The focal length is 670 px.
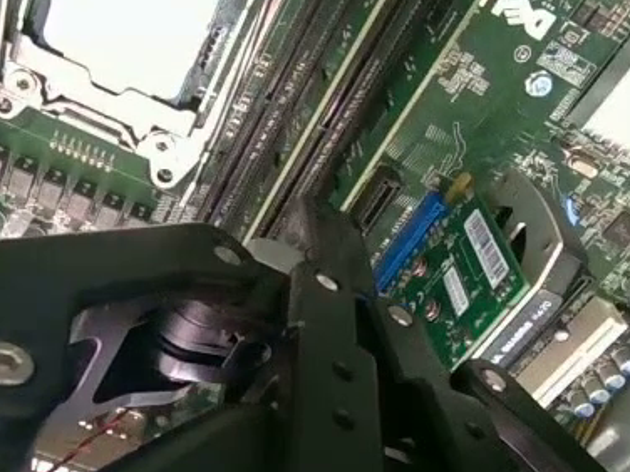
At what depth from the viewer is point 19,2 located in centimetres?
19.1

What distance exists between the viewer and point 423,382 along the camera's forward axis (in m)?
0.105

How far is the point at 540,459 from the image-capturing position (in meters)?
0.108

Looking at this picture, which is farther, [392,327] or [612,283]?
[612,283]

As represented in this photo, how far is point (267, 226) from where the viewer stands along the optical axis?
0.234 meters

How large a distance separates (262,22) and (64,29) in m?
0.058

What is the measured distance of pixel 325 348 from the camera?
9.9 cm

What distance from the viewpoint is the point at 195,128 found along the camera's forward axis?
0.702 ft

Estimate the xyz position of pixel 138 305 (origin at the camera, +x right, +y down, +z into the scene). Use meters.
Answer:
(-0.027, 0.010, 0.098)

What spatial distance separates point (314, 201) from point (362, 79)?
60 millimetres

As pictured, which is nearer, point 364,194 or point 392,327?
point 392,327

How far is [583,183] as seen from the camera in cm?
23.3

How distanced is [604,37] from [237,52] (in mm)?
111

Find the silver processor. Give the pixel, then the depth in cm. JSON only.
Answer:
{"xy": [136, 10], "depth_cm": 19.0}

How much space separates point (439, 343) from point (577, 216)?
82 millimetres

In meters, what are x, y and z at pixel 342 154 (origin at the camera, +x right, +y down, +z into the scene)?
(0.009, -0.026, 0.215)

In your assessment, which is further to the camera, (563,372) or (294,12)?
(563,372)

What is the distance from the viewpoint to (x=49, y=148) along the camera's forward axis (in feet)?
0.716
